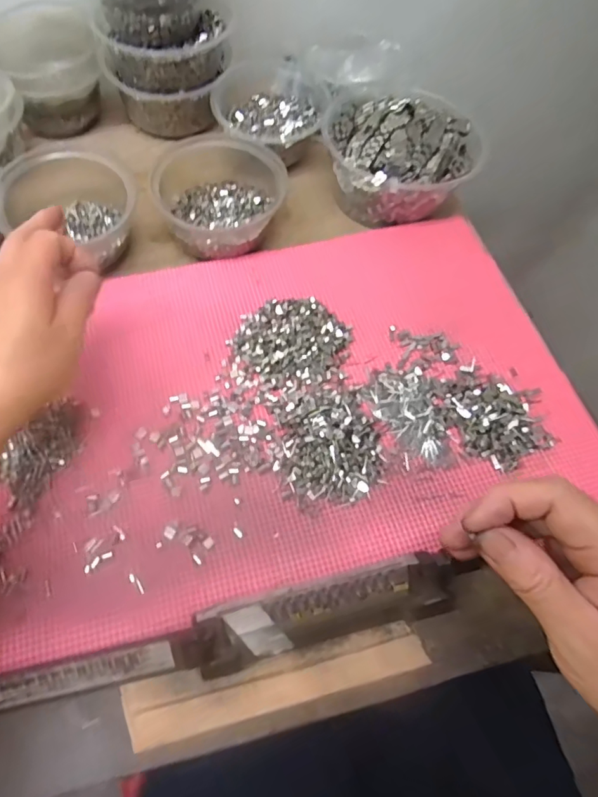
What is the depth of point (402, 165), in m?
0.42
